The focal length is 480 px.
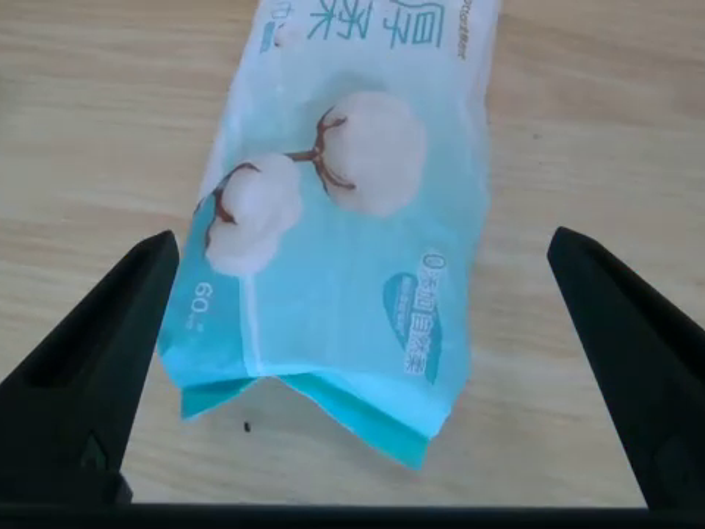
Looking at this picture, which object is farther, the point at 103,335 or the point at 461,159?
the point at 461,159

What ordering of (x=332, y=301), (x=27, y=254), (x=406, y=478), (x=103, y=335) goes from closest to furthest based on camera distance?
(x=103, y=335) < (x=332, y=301) < (x=406, y=478) < (x=27, y=254)

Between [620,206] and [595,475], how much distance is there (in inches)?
4.68

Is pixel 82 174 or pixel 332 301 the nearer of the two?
pixel 332 301

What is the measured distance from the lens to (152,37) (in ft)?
0.92

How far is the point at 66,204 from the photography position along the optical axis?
0.25 m

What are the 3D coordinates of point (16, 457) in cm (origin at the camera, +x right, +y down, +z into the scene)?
(-4.7, 2.7, 6.4)

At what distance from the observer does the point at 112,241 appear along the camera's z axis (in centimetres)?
24.4

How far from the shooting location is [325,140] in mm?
175

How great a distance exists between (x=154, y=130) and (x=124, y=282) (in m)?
0.19

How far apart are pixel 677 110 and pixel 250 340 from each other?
0.760 ft

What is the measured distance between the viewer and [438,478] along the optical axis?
0.646 ft

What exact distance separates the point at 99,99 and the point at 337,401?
0.23 meters

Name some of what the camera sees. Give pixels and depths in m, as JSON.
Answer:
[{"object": "pack", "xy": [334, 221], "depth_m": 0.167}]

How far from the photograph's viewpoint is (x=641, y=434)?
89 millimetres

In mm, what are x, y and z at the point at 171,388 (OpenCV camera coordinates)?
(-84, 58, 218)

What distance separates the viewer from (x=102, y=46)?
28.2 cm

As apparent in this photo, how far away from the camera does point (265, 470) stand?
0.669ft
